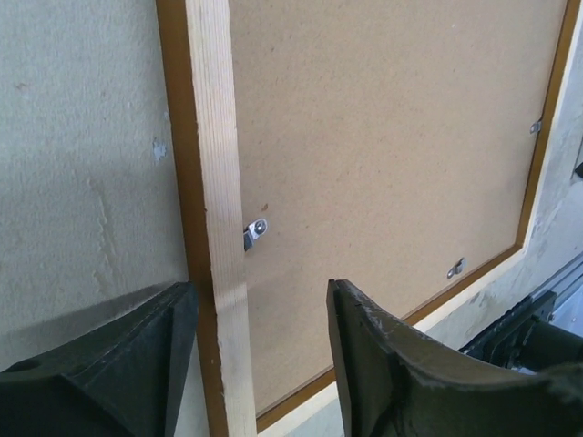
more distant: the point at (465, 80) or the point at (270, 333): point at (465, 80)
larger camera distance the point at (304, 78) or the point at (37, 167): point at (304, 78)
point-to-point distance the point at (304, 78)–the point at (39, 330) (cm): 13
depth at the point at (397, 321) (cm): 10
